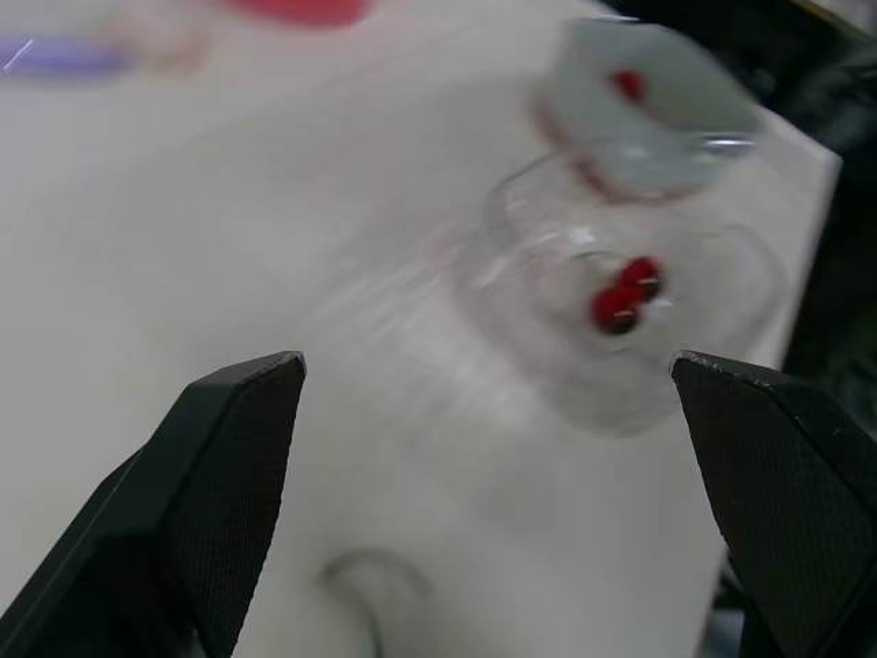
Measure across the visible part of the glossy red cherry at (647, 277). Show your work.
Real size ≈ 2.7 cm
Edge pixels: (626, 266), (662, 286)
Size in pixels = √((662 - 626)² + (286 - 266)²) = 41 px
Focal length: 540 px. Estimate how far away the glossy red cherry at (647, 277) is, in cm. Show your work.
Depth = focal length · real size / size in pixels = 540 · 2.7 / 41 = 35.6 cm
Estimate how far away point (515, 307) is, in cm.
33.4
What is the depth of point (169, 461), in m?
0.062
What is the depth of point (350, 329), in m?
0.291
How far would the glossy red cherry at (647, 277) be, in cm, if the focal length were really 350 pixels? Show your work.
Depth = focal length · real size / size in pixels = 350 · 2.7 / 41 = 23.0 cm
